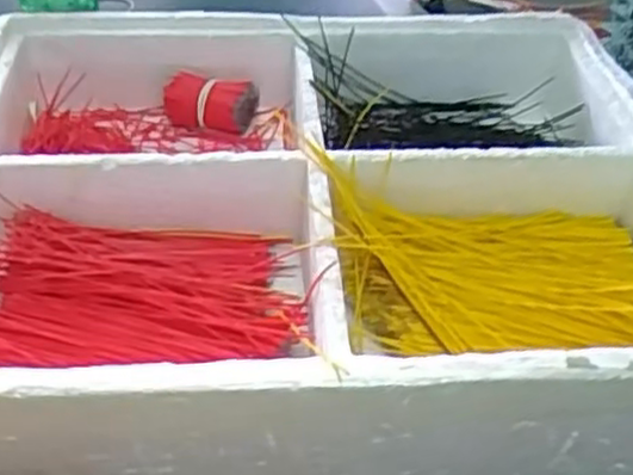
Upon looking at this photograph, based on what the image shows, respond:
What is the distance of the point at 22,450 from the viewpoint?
320mm

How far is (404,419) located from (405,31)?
0.308 metres

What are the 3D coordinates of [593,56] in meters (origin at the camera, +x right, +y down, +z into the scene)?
(0.173, -0.113, 0.531)

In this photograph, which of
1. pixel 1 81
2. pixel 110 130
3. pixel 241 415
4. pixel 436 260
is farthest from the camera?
pixel 110 130

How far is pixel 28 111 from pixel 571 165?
12.73 inches

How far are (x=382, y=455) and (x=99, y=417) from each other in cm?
11.2

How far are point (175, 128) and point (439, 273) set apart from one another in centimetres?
22.7

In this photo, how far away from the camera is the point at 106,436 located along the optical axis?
0.318 metres

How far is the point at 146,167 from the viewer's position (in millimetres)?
428

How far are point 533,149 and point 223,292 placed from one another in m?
0.179

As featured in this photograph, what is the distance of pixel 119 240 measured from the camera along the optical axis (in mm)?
435

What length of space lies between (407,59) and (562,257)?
19.2cm

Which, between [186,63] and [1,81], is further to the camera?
[186,63]

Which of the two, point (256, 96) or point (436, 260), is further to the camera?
point (256, 96)

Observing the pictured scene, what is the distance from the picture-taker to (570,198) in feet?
1.490

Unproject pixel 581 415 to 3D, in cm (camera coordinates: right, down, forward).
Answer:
(10.4, 7.0, 33.1)

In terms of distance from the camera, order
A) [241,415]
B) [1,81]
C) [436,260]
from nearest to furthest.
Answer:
[241,415] < [436,260] < [1,81]

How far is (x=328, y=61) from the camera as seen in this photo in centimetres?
53.3

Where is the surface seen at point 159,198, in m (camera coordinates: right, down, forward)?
(-0.081, -0.020, 0.438)

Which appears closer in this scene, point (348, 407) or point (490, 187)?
point (348, 407)

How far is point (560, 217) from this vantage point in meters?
0.451

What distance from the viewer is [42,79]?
0.540 metres

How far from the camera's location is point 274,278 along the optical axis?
422 mm
